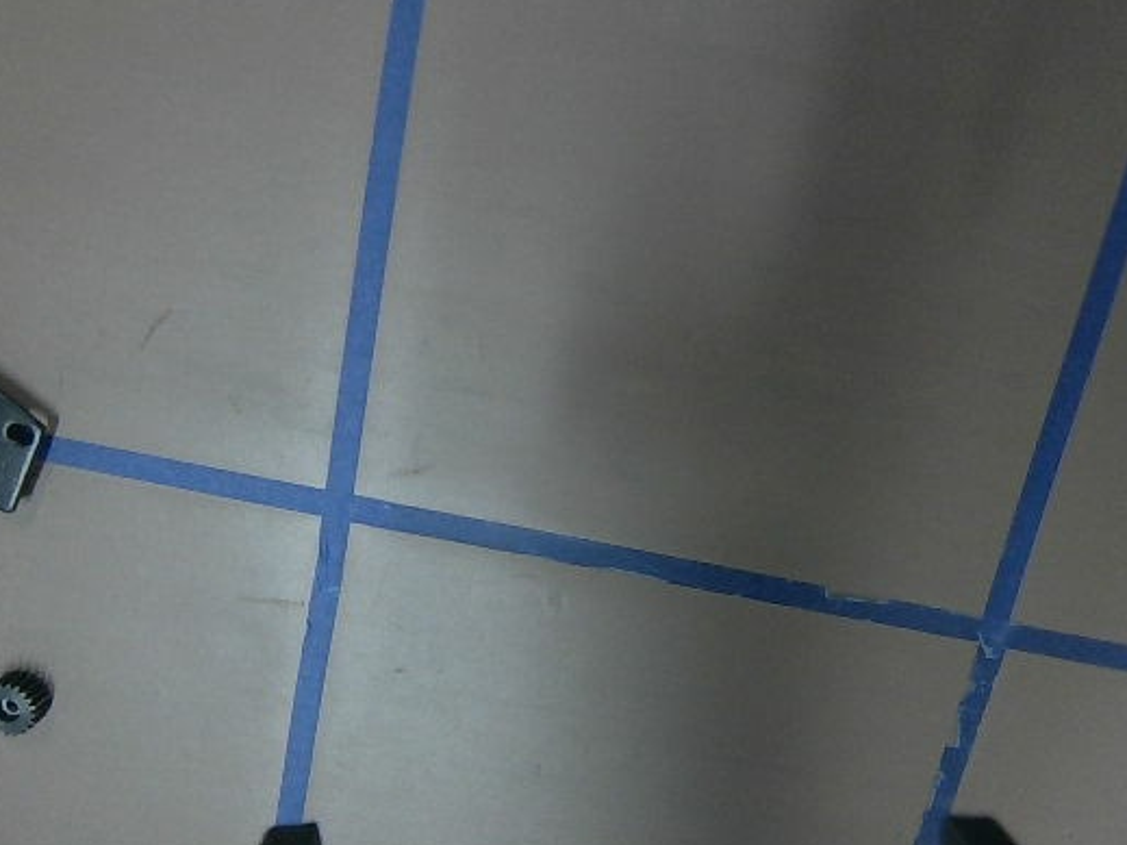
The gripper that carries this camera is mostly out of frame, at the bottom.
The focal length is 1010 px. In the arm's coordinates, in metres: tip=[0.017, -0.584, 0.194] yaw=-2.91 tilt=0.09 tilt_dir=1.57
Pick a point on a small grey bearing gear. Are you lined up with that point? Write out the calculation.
Small grey bearing gear: at (16, 702)
Going straight down, the gripper lands at: (596, 528)
Gap right in the picture: about -0.214 m
Gap up in the picture: about -0.059 m
Picture right, in the arm's axes = (cos(yaw), sin(yaw)) = (cos(-2.91), sin(-2.91)) = (-0.973, -0.230)
Picture up, in the arm's axes = (-sin(yaw), cos(yaw)) = (0.230, -0.973)
Move = gap right * picture right + gap up * picture up = -0.214 * (-0.973, -0.230) + (-0.059) * (0.230, -0.973) = (0.195, 0.107) m
Goal = tip + move = (0.017, -0.584) + (0.195, 0.107) = (0.212, -0.477) m
Distance to move = sqrt(0.195^2 + 0.107^2) = 0.222 m
Lined up (within 0.02 m)? 0.222 >= 0.02, so no
